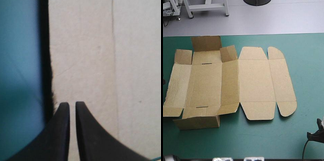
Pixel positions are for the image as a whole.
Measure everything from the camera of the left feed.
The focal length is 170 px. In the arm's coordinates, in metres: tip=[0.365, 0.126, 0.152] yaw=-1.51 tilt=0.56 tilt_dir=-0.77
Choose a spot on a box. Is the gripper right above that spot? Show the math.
Box: at (117, 64)
Spot straight below the gripper: (42, 98)
Offset right in the picture ≈ 0.118 m
Offset up in the picture ≈ 0.038 m
Picture right, in the arm's axes = (cos(yaw), sin(yaw)) = (cos(-1.51), sin(-1.51)) = (0.061, -0.998)
Picture up, in the arm's axes = (-sin(yaw), cos(yaw)) = (0.998, 0.061)
Move = offset right × picture right + offset up × picture up = 0.118 × (0.061, -0.998) + 0.038 × (0.998, 0.061) = (0.045, -0.115) m
New position = tip + move = (0.365, 0.126) + (0.045, -0.115) = (0.410, 0.011) m
Length of the move = √(0.045² + (-0.115)²) = 0.123 m
Lined up (within 0.02 m)? 0.123 ≥ 0.02, so no
